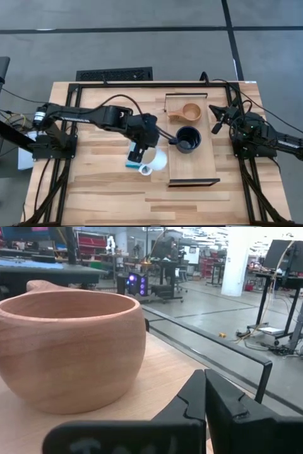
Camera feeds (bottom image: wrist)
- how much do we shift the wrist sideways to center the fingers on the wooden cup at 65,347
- Close to 3 inches to the left.
